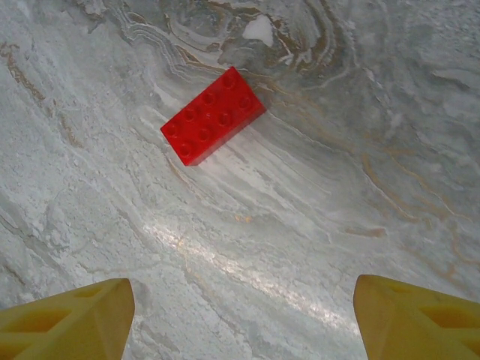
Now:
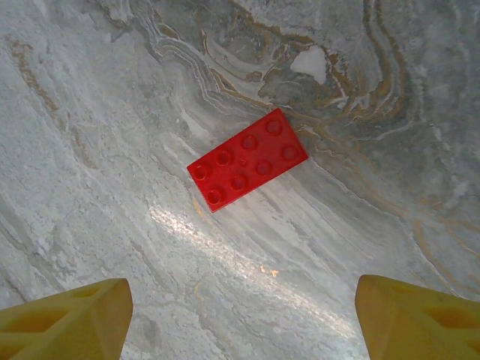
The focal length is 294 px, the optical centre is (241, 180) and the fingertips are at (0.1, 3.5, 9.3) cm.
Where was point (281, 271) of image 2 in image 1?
[253, 217]
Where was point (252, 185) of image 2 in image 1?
[216, 135]
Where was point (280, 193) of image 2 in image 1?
[245, 145]
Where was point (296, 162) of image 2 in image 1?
[253, 110]
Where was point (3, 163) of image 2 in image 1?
out of view
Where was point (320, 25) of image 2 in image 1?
out of view
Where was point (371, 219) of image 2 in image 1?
[325, 157]
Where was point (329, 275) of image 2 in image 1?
[295, 214]
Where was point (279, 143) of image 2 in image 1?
[236, 95]
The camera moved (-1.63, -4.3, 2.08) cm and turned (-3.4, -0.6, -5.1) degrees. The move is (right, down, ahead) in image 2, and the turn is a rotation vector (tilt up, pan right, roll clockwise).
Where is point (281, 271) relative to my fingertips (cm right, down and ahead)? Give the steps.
Match in image 1: (253, 217)
Lens distortion: small
Without the rotation = (253, 217) rotated by (3.4, 0.6, 5.1) degrees = (253, 200)
Shift in y = 200 - 271 = -71 px
Pixels from centre = 200 - 180 = 20 px
Depth = (focal length * move down - pixels from centre * move ahead) / shift = (294 * (-4.3) - 20 * 2.08) / (-71) = (-1264.2 - 41.6) / (-71) = -1305.8 / (-71) = 18.4 cm
Right of the camera = (x - centre x) * depth / focal length = (281 - 241) * 18.4 / 294 = 2.5 cm
Down from the camera = (y - centre y) * depth / focal length = (271 - 180) * 18.4 / 294 = 5.7 cm
Offset = (right, down, depth) - fingertips = (2.5, 5.7, 18.4) - (0.1, 3.5, 9.3) = (2.4, 2.2, 9.1) cm
Is that point where the fingertips would close? no
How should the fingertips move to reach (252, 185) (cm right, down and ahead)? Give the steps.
Match in image 1: (216, 135)
Lens distortion: small
Without the rotation = (216, 135) rotated by (3.4, 0.6, 5.1) degrees = (224, 115)
Shift in y = 115 - 185 = -70 px
Pixels from centre = 115 - 180 = -65 px
Depth = (focal length * move down - pixels from centre * move ahead) / shift = (294 * (-4.3) - (-65) * 2.08) / (-70) = (-1264.2 - (-135.2)) / (-70) = -1129 / (-70) = 16.1 cm
Right of the camera = (x - centre x) * depth / focal length = (252 - 241) * 16.1 / 294 = 0.6 cm
Down from the camera = (y - centre y) * depth / focal length = (185 - 180) * 16.1 / 294 = 0.3 cm
Offset = (right, down, depth) - fingertips = (0.6, 0.3, 16.1) - (0.1, 3.5, 9.3) = (0.5, -3.2, 6.8) cm
Is that point where the fingertips would close? no
